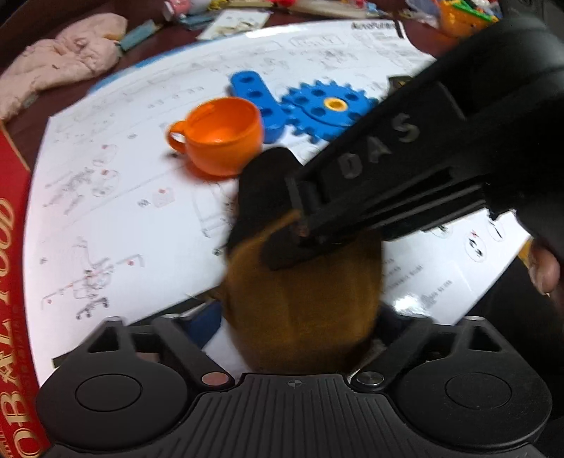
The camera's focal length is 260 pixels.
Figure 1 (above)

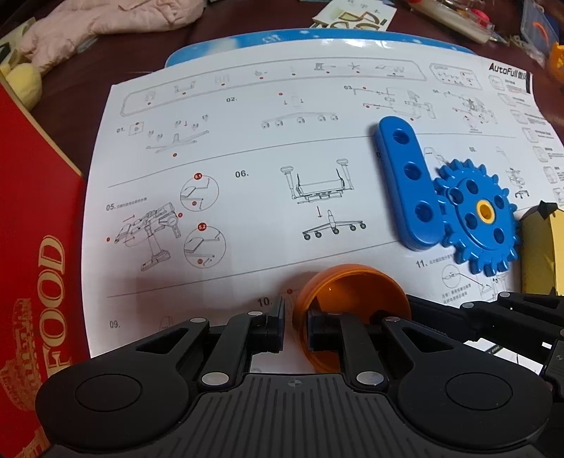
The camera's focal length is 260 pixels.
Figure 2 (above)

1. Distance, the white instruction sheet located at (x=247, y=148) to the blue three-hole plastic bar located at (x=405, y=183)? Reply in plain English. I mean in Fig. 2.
A straight line from the white instruction sheet located at (x=247, y=148) to the blue three-hole plastic bar located at (x=405, y=183) would be 14.4 centimetres long.
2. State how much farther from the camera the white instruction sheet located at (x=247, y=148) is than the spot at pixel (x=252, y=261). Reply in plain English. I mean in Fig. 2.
From the viewpoint, the white instruction sheet located at (x=247, y=148) is farther than the spot at pixel (x=252, y=261) by approximately 3.1 centimetres.
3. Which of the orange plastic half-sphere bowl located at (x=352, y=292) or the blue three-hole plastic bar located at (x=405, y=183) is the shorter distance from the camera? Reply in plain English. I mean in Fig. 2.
Looking at the orange plastic half-sphere bowl located at (x=352, y=292) and the blue three-hole plastic bar located at (x=405, y=183), what sits nearer the lens is the orange plastic half-sphere bowl.
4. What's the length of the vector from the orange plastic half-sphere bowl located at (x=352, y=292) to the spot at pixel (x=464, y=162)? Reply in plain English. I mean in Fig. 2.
The vector from the orange plastic half-sphere bowl located at (x=352, y=292) to the spot at pixel (x=464, y=162) has a length of 21.1 centimetres.
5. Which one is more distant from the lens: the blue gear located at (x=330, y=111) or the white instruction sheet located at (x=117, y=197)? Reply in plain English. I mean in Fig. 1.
Ranking the blue gear located at (x=330, y=111) and the white instruction sheet located at (x=117, y=197) by depth, the farther comes out as the blue gear.
